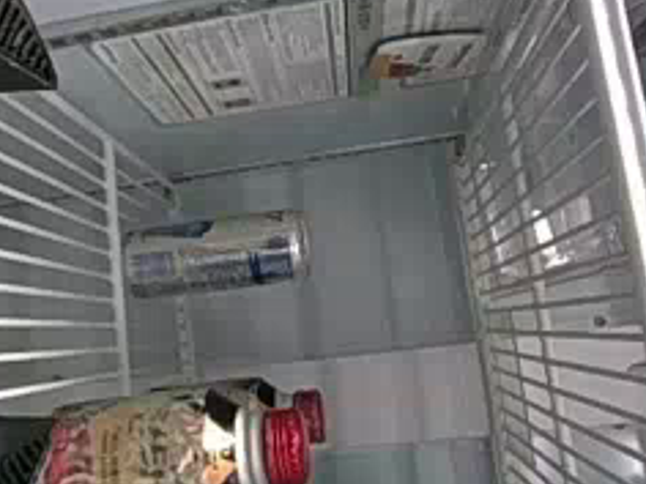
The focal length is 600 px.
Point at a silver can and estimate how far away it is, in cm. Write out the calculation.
Position in the image: (242, 250)
Opposite edges: (128, 265), (307, 243)
Apparent size = sqrt((307 - 128)^2 + (265 - 243)^2) = 180 px
True size: about 12.9 cm
Depth = focal length * true size / apparent size = 600 * 12.9 / 180 = 43.0 cm
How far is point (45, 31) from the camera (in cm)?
30.1
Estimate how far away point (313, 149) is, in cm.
54.5
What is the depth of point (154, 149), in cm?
49.7
